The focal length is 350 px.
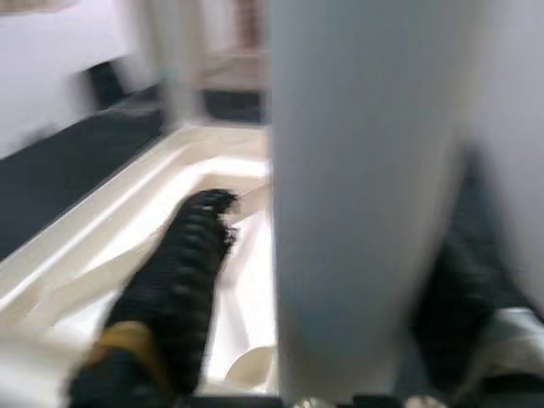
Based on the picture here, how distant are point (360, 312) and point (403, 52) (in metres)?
0.045

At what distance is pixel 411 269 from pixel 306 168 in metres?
0.026

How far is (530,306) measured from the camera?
5.8 cm

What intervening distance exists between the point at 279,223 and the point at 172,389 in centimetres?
3.6

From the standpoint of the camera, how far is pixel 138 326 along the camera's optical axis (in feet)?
0.199

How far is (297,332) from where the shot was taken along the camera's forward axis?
0.073 m

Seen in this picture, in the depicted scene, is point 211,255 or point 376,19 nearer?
point 376,19

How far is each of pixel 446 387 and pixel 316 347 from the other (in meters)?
0.024

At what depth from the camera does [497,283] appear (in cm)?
5.8

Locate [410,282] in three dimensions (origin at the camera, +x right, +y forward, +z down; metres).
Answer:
(0.025, 0.061, 0.015)

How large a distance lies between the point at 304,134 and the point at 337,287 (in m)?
0.028

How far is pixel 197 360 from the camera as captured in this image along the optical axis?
0.209ft

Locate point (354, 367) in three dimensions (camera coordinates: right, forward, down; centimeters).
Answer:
(1.7, 7.2, 3.5)

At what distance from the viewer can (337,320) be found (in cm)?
6.5

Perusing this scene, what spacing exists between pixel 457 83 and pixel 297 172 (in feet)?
0.099

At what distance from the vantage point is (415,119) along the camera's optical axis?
0.057 metres

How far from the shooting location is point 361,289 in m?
0.061

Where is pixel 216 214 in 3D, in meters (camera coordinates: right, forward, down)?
(-0.014, 0.084, 0.004)

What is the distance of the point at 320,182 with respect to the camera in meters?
0.059
